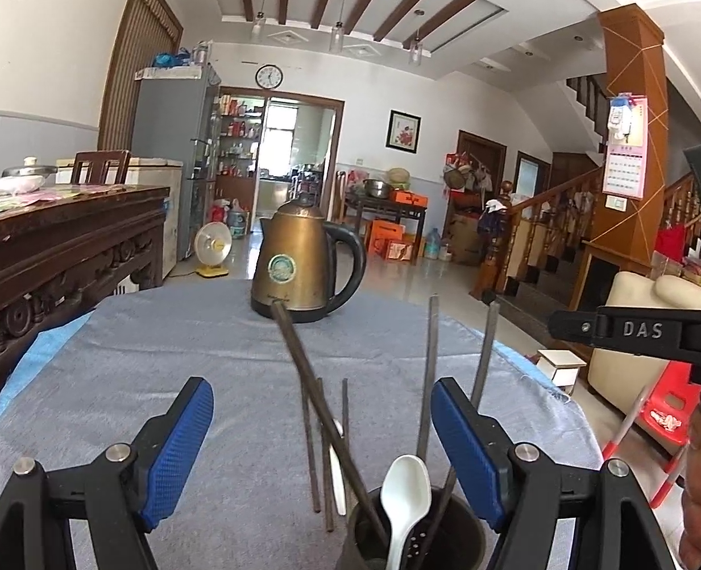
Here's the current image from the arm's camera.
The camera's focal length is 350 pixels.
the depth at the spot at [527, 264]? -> about 3.296 m
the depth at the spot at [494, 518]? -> about 0.064 m
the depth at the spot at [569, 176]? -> about 4.958 m
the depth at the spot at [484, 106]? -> about 4.810 m
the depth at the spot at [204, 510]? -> about 0.231 m
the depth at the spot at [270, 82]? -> about 4.122 m
